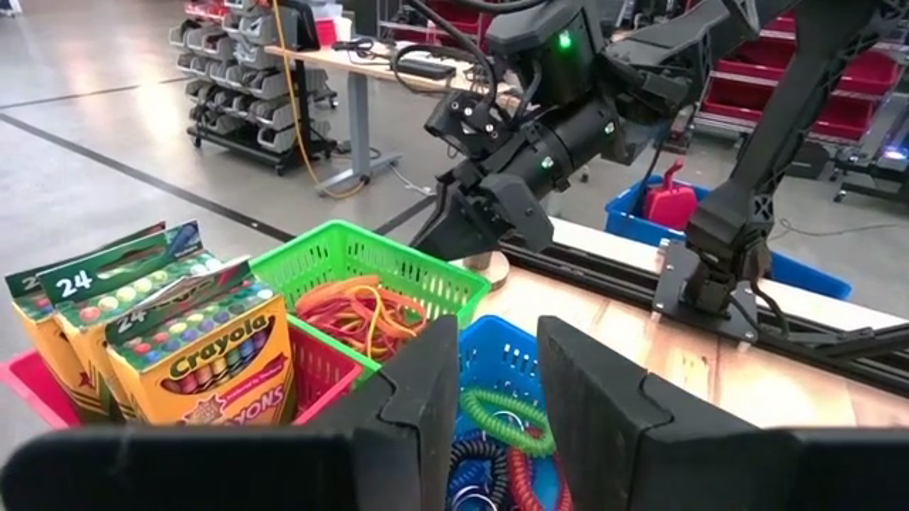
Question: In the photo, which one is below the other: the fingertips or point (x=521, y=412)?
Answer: Point (x=521, y=412).

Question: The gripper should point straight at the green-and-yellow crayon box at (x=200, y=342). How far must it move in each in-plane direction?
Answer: 12.7 centimetres left, 5.0 centimetres down.

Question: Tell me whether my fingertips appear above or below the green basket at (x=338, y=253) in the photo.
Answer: Below.

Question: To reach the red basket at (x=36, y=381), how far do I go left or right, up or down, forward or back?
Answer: 23.0 centimetres left, 8.5 centimetres down, 10.4 centimetres forward.

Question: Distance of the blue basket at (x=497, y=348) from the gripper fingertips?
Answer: 18.9 centimetres.

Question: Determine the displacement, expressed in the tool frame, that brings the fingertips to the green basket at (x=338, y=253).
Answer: 11.2 centimetres left, 7.2 centimetres down, 27.1 centimetres forward.

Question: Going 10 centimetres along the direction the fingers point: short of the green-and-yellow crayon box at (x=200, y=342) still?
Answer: Nope.

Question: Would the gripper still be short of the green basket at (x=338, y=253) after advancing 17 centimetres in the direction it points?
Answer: Yep.

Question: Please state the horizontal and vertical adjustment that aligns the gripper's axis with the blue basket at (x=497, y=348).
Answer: 1.5 centimetres right, 9.9 centimetres down.

